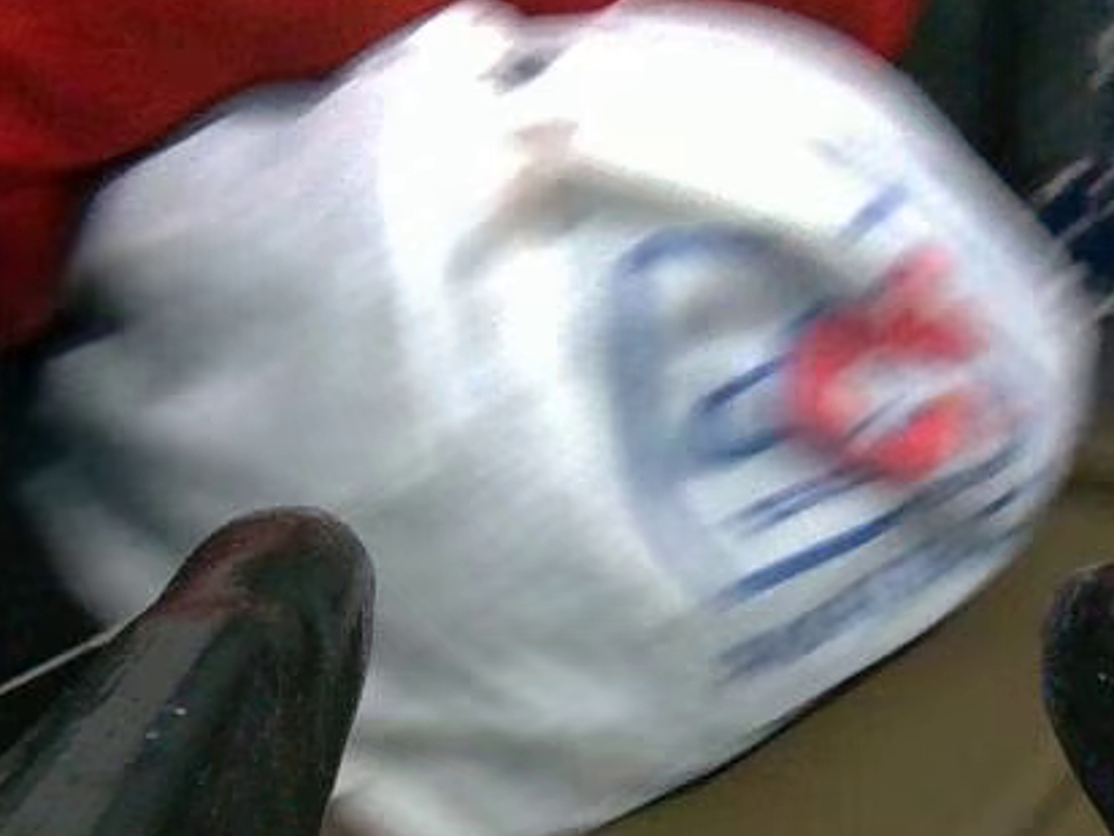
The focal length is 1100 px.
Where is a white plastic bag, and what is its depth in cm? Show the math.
Location: (677, 361)
Edge pixels: (341, 78), (769, 726)
Span in pixels = sqrt((769 - 341)**2 + (726 - 78)**2) = 777 px
Actual span ~ 23.4 cm
Depth = focal length * actual span / span in pixels = 1100 * 23.4 / 777 = 33.1 cm
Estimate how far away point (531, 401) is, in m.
0.287
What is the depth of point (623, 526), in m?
0.299
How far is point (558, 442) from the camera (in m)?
0.290
